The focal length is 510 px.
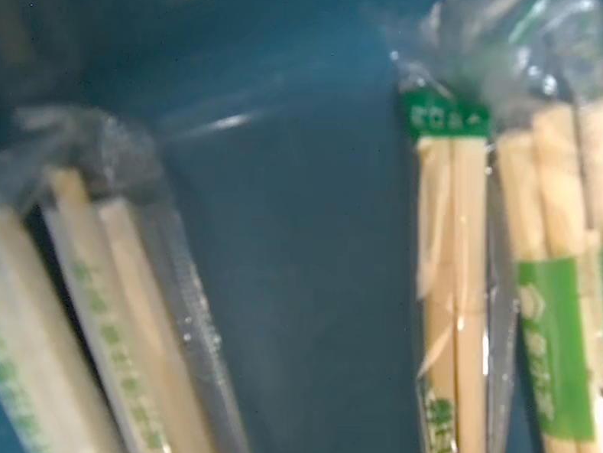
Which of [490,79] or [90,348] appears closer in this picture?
[490,79]

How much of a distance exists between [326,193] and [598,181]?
3.8 cm

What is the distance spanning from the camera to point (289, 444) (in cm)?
8.4

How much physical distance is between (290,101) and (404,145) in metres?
0.016

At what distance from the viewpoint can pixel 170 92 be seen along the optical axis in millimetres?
79

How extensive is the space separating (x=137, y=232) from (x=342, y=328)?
0.031 m

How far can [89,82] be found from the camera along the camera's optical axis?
0.266 ft

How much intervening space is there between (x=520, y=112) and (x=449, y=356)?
34 mm

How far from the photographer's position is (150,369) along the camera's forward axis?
0.277 ft

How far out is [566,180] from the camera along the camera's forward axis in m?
0.065

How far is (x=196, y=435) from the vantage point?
8.5cm

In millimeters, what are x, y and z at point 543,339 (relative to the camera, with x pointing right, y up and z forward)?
(35, -15, 68)

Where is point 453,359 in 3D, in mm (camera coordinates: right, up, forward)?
(22, -18, 72)

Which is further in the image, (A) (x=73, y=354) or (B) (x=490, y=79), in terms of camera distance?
(A) (x=73, y=354)

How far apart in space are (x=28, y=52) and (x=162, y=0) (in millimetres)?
19

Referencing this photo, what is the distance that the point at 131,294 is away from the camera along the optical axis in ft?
0.274

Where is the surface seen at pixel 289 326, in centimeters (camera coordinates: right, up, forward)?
(-0.1, -1.4, 8.1)

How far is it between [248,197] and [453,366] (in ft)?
0.123

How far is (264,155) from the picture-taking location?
0.254 feet

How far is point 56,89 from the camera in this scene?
82 mm
